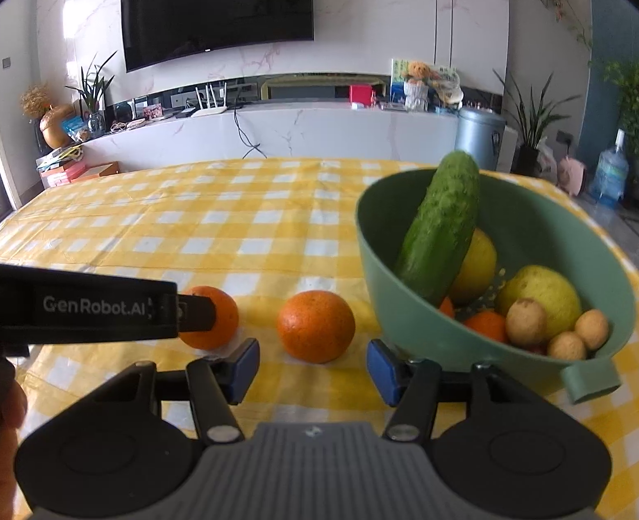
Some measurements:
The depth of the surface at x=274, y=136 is 158.3 centimetres.
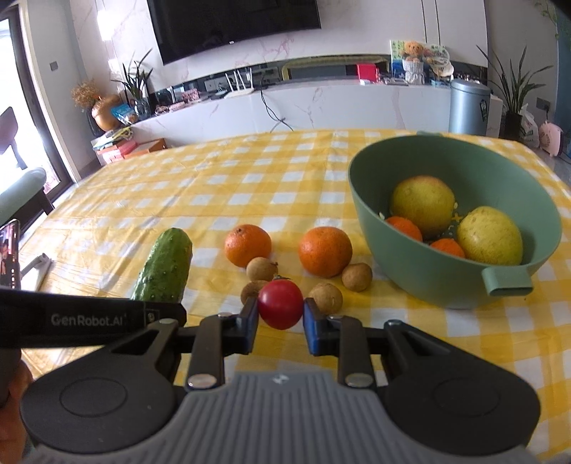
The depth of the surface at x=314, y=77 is 163.6 centimetres.
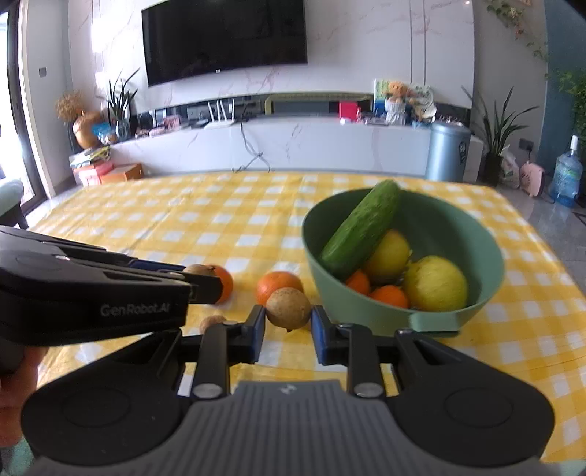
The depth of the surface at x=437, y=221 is 29.6 centimetres.
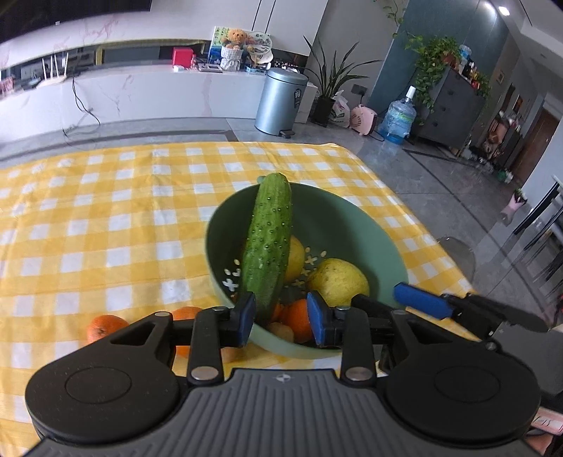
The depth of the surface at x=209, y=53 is 139.3 centimetres.
